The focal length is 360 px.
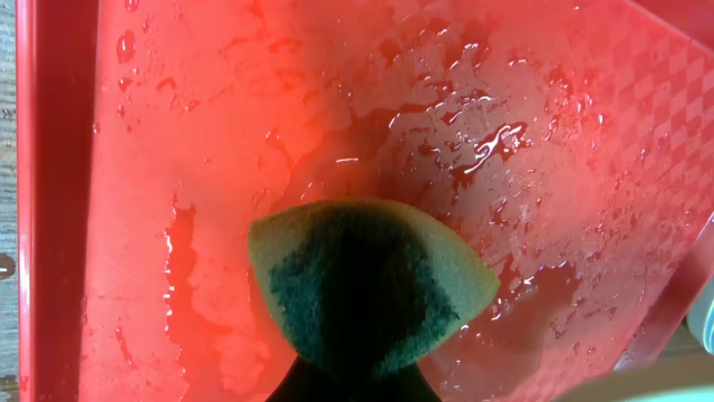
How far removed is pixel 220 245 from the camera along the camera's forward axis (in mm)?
147

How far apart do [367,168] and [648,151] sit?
0.591 ft

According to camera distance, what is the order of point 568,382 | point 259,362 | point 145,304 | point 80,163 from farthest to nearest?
point 568,382
point 259,362
point 145,304
point 80,163

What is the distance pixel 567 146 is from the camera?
19.0cm

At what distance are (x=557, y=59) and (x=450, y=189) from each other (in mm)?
78

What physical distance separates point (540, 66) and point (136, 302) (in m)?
0.202

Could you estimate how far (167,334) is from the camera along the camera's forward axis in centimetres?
15.4

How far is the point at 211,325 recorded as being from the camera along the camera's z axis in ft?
0.523

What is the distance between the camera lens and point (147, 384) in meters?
0.160

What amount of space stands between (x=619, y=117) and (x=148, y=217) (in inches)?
9.22

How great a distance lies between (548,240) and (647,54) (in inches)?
4.32

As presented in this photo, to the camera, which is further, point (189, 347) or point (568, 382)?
point (568, 382)

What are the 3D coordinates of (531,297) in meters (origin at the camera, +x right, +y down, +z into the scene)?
(0.111, 0.061, 0.229)

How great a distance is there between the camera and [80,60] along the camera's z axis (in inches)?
4.19

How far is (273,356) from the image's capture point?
0.178 meters

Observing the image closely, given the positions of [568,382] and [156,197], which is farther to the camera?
[568,382]

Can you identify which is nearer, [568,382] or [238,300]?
[238,300]

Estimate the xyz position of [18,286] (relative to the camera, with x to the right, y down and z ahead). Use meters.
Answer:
(-0.116, 0.029, 0.123)

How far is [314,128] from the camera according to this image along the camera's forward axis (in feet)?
0.464

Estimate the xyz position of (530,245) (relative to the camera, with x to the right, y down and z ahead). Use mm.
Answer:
(100, 25, 210)

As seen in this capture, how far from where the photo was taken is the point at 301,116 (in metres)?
0.138

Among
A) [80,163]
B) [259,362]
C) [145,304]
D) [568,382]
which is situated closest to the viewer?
[80,163]

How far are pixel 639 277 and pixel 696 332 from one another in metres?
0.122
